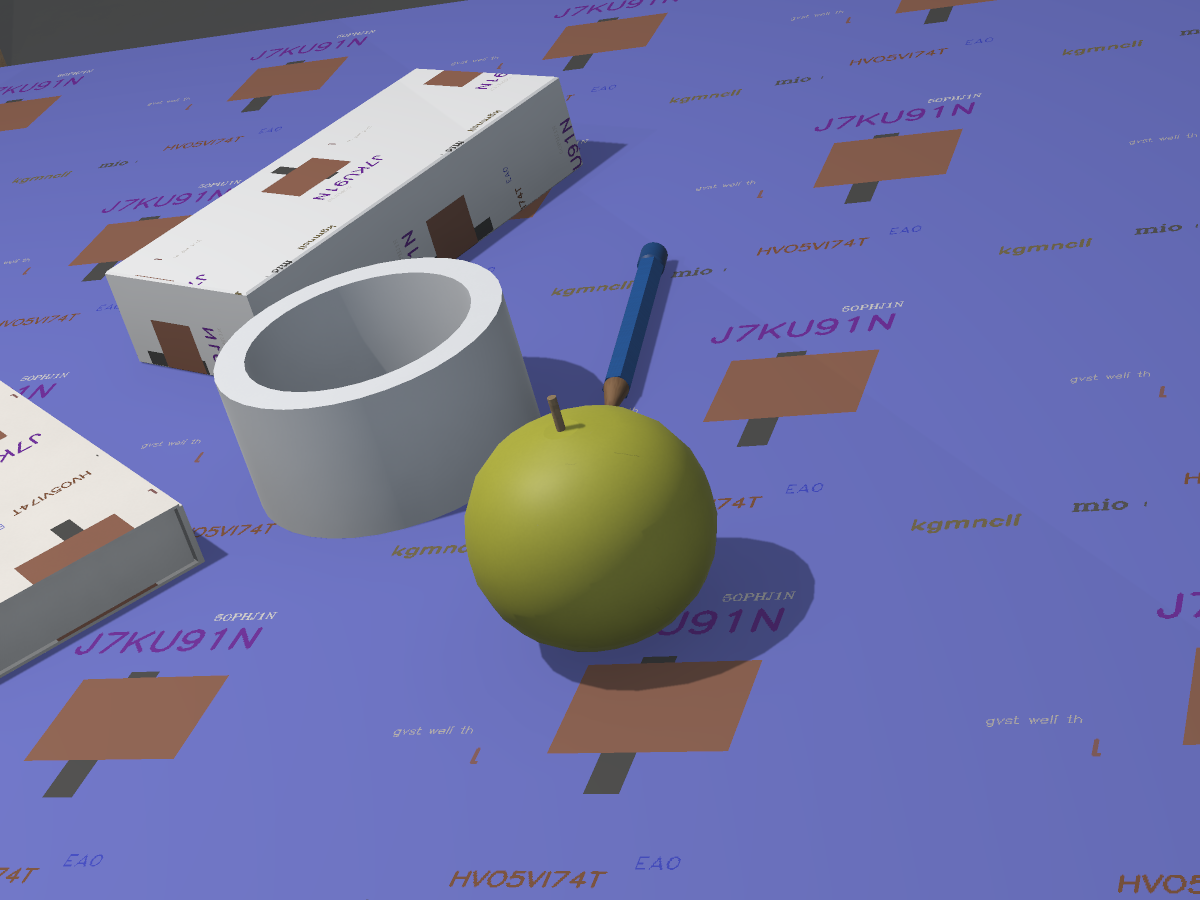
Input: how much further back is pixel (259, 13) compared to the box located at (350, 206)
Output: 2.916 m
Input: Give me the direct distance from the box located at (350, 206) to the pencil located at (634, 323).
Output: 0.135 m
Input: Please determine how far apart pixel (259, 13) and pixel (519, 405) are.
Output: 3.151 m
Input: distance from camera to the pencil located at (634, 323)?
Output: 0.809 m
Input: Depth estimate for pixel (490, 387), please.
Output: 0.749 m
Input: Depth estimate for pixel (1152, 574), please.
Output: 0.628 m
